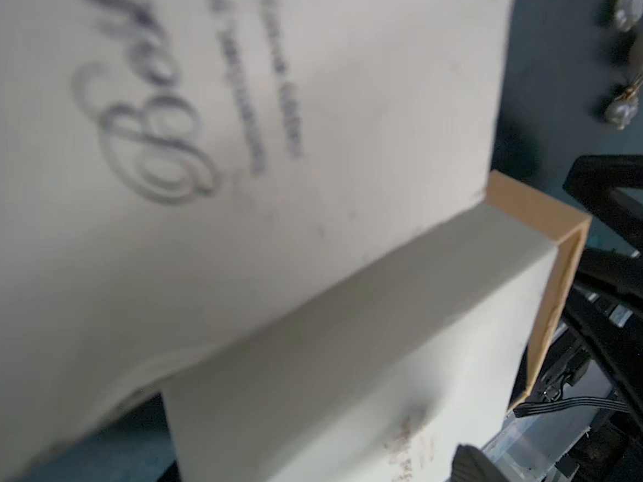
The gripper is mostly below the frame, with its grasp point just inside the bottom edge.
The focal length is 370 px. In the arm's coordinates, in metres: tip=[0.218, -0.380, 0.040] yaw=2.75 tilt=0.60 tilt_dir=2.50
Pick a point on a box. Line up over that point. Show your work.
Box: pixel (562, 223)
Where the gripper would land: (336, 470)
Gap right in the image ~ 0.063 m
Gap up in the image ~ 0.051 m
Image right, in the arm's axes = (cos(yaw), sin(yaw)) = (cos(2.75), sin(2.75)) = (-0.924, 0.382)
Image up, in the arm's axes = (-sin(yaw), cos(yaw)) = (-0.382, -0.924)
Move = gap right * image right + gap up * image up = 0.063 * (-0.924, 0.382) + 0.051 * (-0.382, -0.924) = (-0.078, -0.023) m
New position = tip + move = (0.218, -0.380) + (-0.078, -0.023) = (0.140, -0.403) m
Length of the move = sqrt((-0.078)**2 + (-0.023)**2) = 0.081 m
Lined up already (within 0.02 m)? 0.081 >= 0.02, so no
